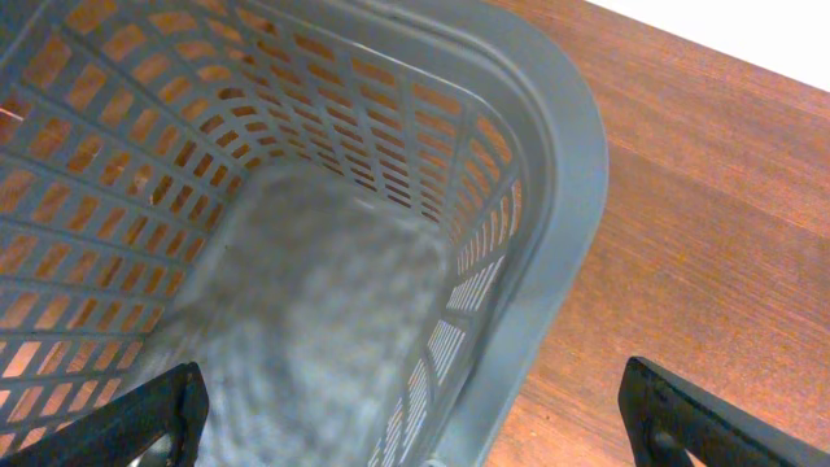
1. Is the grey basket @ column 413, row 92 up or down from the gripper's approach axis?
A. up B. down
A
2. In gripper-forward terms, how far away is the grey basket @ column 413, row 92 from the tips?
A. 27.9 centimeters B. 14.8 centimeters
B
